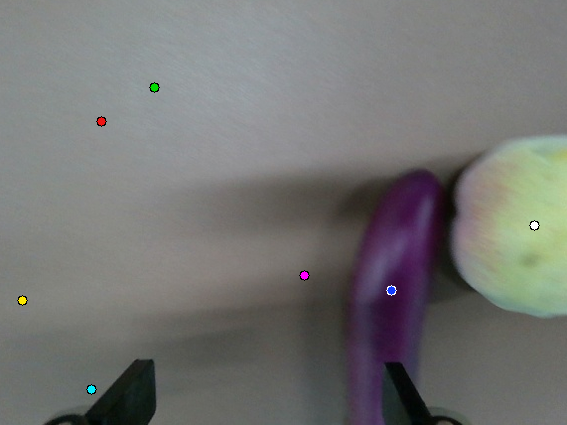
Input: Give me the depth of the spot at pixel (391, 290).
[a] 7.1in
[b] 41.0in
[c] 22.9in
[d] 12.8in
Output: a
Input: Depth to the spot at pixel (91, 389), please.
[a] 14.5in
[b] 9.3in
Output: b
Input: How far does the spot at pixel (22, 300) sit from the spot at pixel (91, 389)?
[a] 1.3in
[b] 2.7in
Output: b
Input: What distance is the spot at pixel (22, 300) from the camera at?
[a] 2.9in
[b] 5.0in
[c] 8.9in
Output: c
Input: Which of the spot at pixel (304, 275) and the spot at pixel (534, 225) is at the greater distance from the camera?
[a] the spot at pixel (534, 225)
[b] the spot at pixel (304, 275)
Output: b
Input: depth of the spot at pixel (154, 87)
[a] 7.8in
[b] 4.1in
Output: a
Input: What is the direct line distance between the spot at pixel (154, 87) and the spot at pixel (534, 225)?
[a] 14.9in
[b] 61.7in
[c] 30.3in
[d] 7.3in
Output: d
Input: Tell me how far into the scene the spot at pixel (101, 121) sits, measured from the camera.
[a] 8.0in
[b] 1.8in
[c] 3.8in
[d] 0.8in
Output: a
